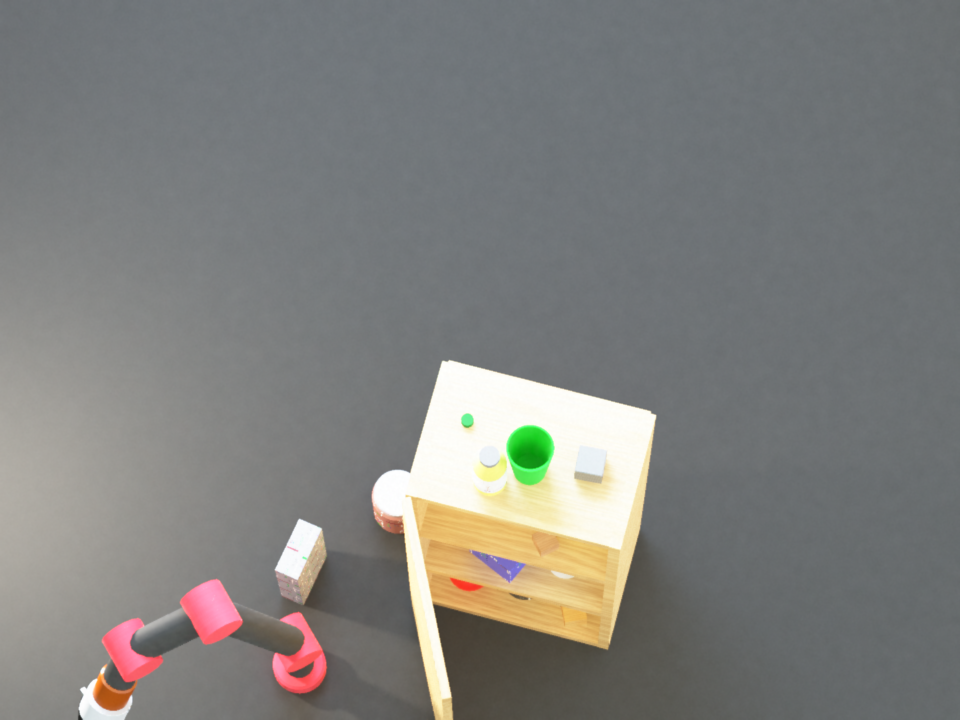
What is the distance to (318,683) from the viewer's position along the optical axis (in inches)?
217.80

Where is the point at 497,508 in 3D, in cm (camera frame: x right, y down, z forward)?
(2.5, 21.6, 499.0)

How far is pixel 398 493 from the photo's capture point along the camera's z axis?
18.169ft

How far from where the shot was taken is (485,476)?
4.912 meters

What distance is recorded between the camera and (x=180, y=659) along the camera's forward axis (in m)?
5.562

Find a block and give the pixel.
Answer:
[590, 464]

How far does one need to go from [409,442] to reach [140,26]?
884 mm

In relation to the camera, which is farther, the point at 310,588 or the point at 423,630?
the point at 310,588

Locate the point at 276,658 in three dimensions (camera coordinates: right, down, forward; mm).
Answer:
(-328, 481, 5526)

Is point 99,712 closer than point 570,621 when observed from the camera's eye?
Yes

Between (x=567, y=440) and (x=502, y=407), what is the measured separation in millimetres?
108

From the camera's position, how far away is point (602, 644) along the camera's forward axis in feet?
18.177

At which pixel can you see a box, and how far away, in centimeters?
[301, 562], 543.8 centimeters

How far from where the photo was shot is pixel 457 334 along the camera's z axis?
225.71 inches

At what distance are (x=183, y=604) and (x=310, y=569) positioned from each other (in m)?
0.566

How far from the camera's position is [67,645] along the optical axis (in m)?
5.571

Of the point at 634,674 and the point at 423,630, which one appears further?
the point at 634,674

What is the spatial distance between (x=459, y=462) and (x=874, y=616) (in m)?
0.917

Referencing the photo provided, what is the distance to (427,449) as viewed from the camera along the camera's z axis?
16.464 ft
